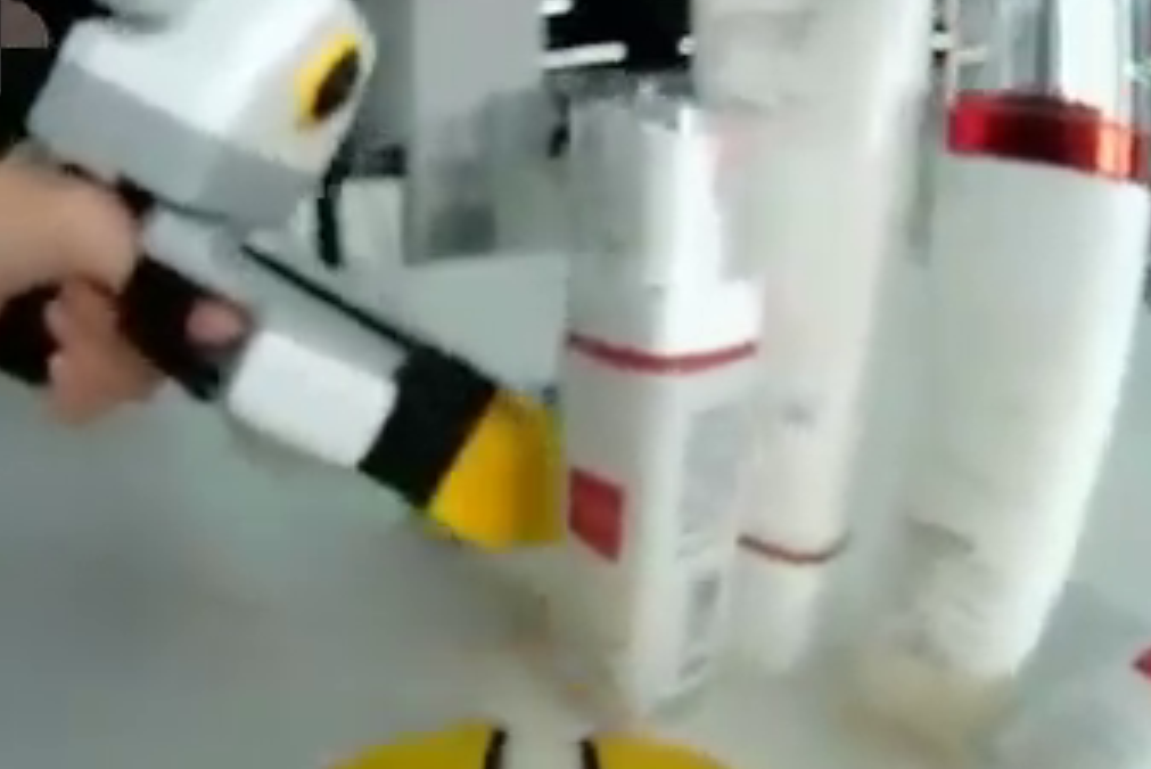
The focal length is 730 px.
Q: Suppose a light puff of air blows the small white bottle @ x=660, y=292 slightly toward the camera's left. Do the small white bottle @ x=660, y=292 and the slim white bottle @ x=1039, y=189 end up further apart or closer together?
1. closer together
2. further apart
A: 2
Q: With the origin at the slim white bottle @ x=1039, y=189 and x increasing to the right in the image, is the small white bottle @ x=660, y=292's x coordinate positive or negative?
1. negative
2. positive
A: 1
